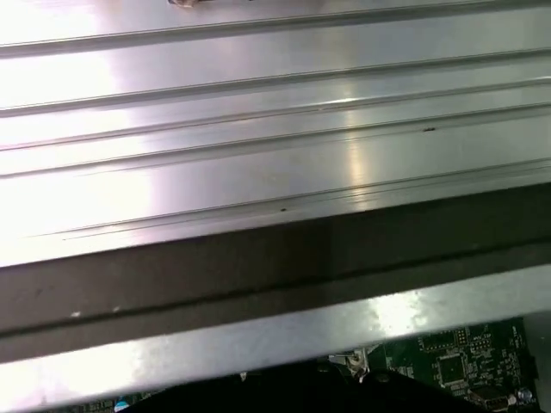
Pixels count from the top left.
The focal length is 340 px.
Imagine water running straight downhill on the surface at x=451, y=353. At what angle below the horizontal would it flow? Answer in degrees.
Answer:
Roughly 1 degree
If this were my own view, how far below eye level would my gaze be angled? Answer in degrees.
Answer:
Roughly 83 degrees
